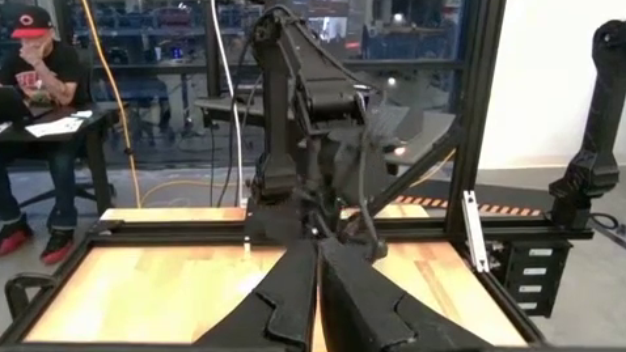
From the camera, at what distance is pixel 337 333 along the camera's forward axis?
0.083 m

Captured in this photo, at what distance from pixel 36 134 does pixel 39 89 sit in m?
0.361

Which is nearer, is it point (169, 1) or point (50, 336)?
point (50, 336)

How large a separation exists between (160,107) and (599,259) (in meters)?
3.185

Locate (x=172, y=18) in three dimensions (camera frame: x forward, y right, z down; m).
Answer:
(3.274, -1.114, -1.238)

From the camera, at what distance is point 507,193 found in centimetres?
108.4

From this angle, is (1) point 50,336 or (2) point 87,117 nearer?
(1) point 50,336

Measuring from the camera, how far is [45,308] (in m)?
0.598

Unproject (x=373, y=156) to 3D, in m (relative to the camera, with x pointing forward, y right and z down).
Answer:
(0.503, 0.069, -0.023)

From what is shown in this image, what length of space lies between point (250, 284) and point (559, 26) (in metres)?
3.442

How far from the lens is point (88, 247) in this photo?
762mm

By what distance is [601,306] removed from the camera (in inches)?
79.89

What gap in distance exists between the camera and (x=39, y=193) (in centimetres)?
268.2

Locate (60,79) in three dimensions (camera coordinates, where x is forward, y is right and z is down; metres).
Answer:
(2.024, -1.264, -0.486)

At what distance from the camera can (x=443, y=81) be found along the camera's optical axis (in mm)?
3620

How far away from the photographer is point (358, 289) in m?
0.076

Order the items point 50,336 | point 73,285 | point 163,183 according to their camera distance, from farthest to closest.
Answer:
point 163,183, point 73,285, point 50,336

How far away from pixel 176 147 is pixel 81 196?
1.324 m

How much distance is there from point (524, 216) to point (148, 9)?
3.223 m

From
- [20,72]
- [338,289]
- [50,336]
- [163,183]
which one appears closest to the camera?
[338,289]

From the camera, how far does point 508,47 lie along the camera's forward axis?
10.773 ft

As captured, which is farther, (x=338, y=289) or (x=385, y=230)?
(x=385, y=230)

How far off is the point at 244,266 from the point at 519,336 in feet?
1.397
